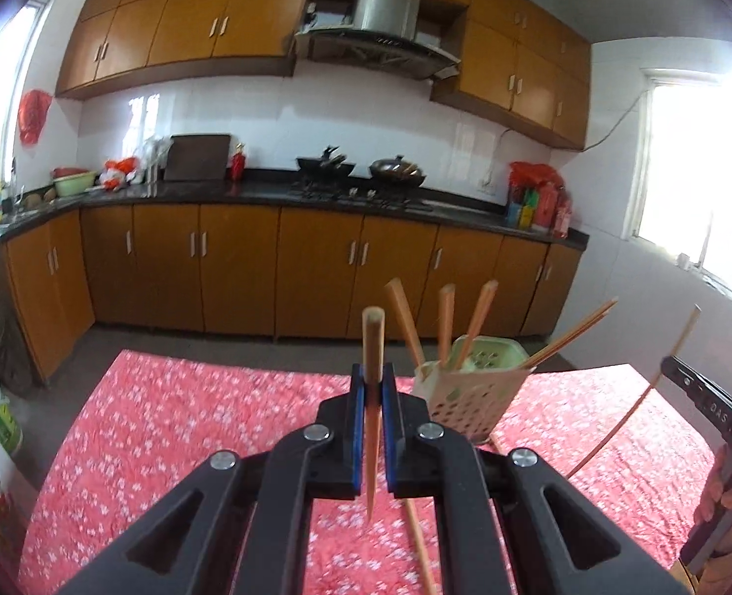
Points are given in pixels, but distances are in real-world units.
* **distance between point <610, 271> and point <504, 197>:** 0.96 meters
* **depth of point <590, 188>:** 1.59 meters
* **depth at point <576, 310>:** 1.74 meters
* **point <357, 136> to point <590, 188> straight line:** 1.63 meters
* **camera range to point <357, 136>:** 1.68 meters
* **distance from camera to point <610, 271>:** 1.46 meters
